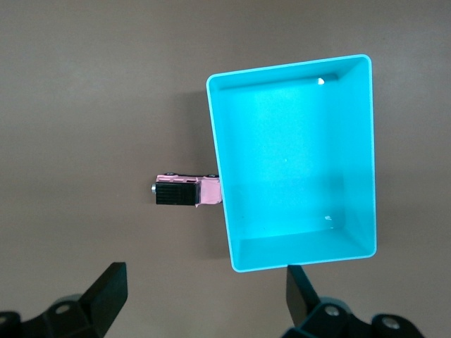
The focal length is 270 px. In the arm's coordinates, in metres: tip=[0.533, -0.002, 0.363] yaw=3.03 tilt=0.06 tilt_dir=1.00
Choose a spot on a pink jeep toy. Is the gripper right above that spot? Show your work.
Pink jeep toy: at (174, 189)
Spot straight below the gripper: (223, 177)
Error right in the picture ≈ -0.087 m
Error up in the picture ≈ -0.028 m
Picture right, in the arm's axes = (cos(yaw), sin(yaw)) = (cos(3.03), sin(3.03)) = (-0.994, 0.111)
Picture up, in the arm's axes = (-sin(yaw), cos(yaw)) = (-0.111, -0.994)
Move = error right × picture right + error up × picture up = -0.087 × (-0.994, 0.111) + (-0.028) × (-0.111, -0.994) = (0.090, 0.018) m
New position = tip + move = (0.533, -0.002) + (0.090, 0.018) = (0.623, 0.016) m
Length of the move = √(0.090² + 0.018²) = 0.092 m
Lined up (within 0.02 m)? 0.092 ≥ 0.02, so no
